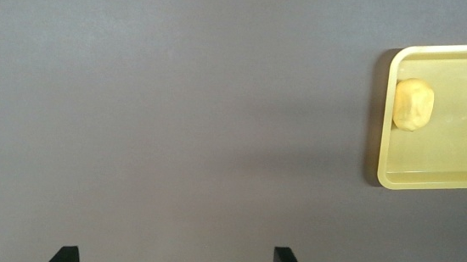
(1) To tow the tray near (424, 158) closer to the centre of the photo, which side of it should the rope be tied to, left or right?
Solution: Left.
(2) In a right-to-left scan of the image, is the potato met after or before the midpoint?
Solution: Before.
(3) Pushing the potato from its left side in the image, would it travel toward the edge or the middle of the photo?
Solution: The edge.
(4) Which side should I shove the tray near (424, 158) from, left or right, so it slides out of the frame across the closer side edge?
Solution: Left.
